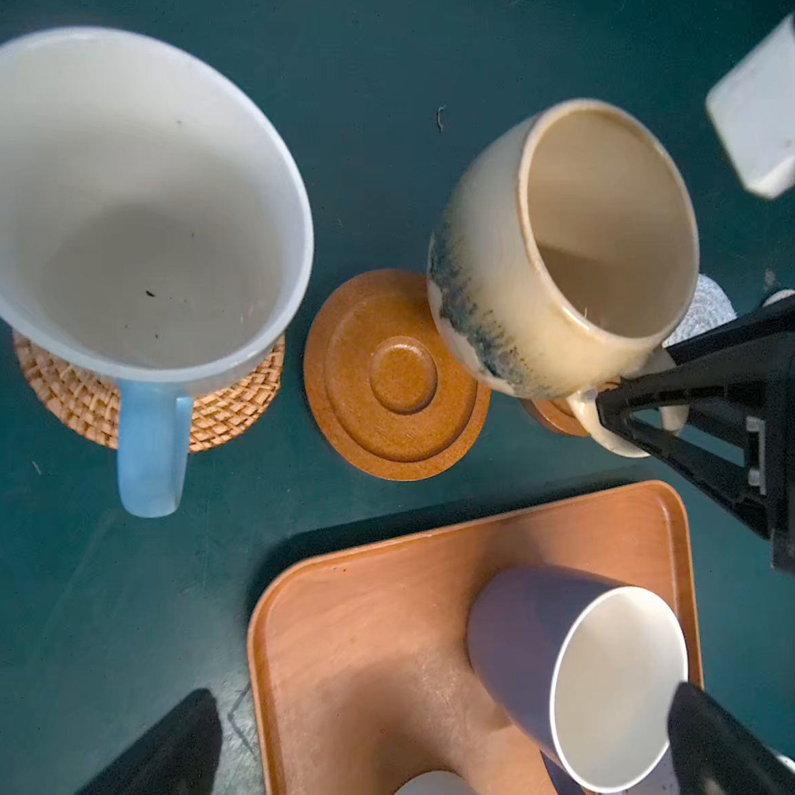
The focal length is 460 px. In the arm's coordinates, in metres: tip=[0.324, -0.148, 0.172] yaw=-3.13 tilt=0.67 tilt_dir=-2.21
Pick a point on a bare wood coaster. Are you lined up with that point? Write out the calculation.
Bare wood coaster: at (394, 375)
Spot straight below the gripper: (313, 536)
Offset right in the picture ≈ 0.041 m
Offset up in the picture ≈ 0.080 m
Picture right, in the arm's axes = (cos(yaw), sin(yaw)) = (cos(-3.13), sin(-3.13)) = (-1.000, -0.012)
Picture up, in the arm's axes = (-sin(yaw), cos(yaw)) = (0.012, -1.000)
Move = offset right × picture right + offset up × picture up = 0.041 × (-1.000, -0.012) + 0.080 × (0.012, -1.000) = (-0.040, -0.080) m
New position = tip + move = (0.324, -0.148) + (-0.040, -0.080) = (0.284, -0.228) m
Distance to move = √((-0.040)² + (-0.080)²) = 0.089 m
Lined up (within 0.02 m)? 0.089 ≥ 0.02, so no
